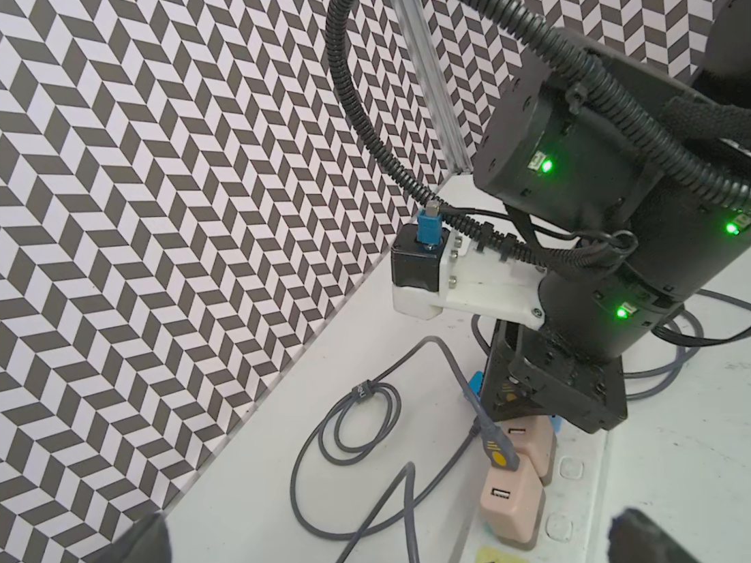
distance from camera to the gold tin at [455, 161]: not in the image
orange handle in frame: no
pink adapters in view: yes
